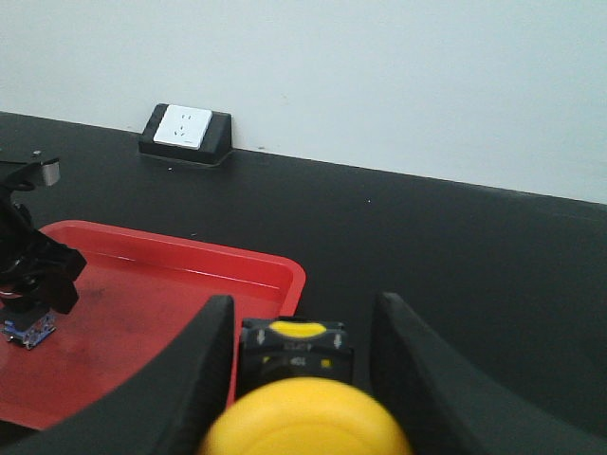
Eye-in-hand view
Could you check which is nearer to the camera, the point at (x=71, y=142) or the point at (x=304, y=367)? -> The point at (x=304, y=367).
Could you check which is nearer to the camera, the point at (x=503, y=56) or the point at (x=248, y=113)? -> The point at (x=503, y=56).
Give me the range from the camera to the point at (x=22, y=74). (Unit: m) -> 0.95 m.
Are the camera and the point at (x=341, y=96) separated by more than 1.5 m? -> No.
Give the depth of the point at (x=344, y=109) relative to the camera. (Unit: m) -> 0.83 m.
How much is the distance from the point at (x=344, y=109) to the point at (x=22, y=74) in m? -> 0.65 m.
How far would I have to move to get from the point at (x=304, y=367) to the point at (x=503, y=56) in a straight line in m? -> 0.76 m.
